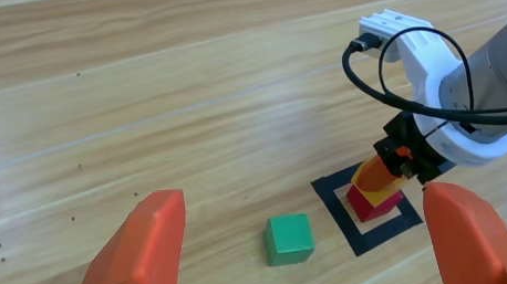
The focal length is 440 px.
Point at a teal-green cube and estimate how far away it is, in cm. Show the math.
Position in the image: (288, 232)
Edges: (285, 216), (293, 263)
Size in the image = √((293 - 285)² + (263 - 216)²) = 48 px
Real size ≈ 5.1 cm
Depth = focal length · real size / size in the image = 440 · 5.1 / 48 = 46.8 cm
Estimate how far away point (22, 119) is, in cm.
49.5
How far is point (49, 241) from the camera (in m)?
0.433
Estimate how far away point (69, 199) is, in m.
0.458
